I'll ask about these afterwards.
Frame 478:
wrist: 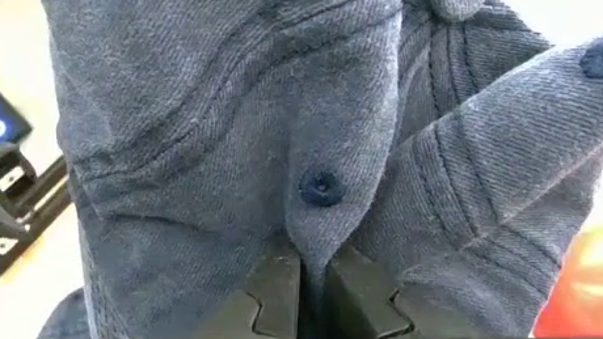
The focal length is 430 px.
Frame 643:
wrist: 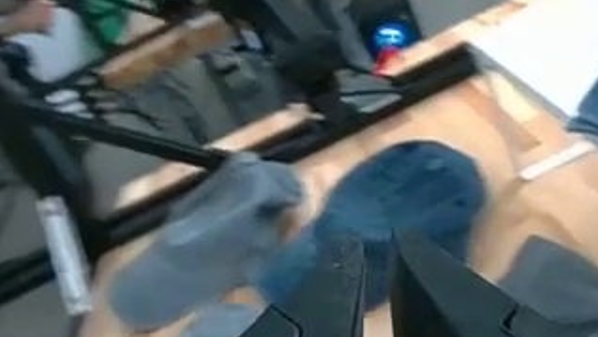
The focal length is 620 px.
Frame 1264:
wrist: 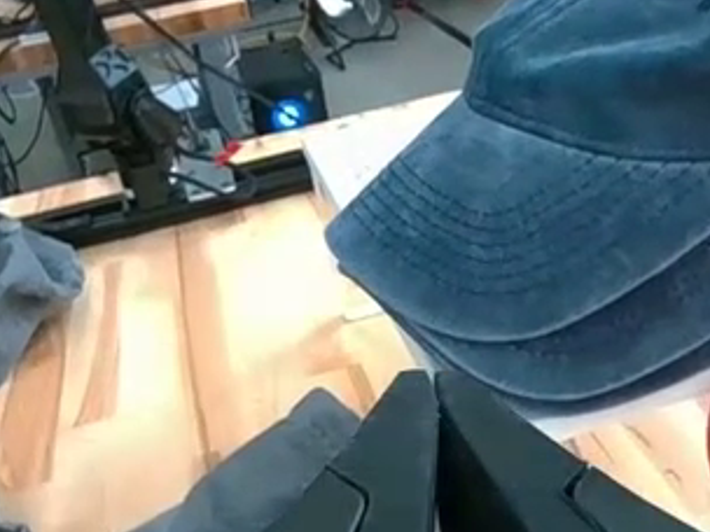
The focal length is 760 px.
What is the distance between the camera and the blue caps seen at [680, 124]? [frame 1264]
approx. 23.4 cm
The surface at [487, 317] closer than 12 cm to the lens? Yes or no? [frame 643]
yes
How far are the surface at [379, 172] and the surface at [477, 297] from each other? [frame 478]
approx. 4.5 cm
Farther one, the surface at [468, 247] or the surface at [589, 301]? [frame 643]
the surface at [468, 247]
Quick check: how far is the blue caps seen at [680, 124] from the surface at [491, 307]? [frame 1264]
approx. 8.2 cm
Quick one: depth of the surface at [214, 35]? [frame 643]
approx. 185.2 cm
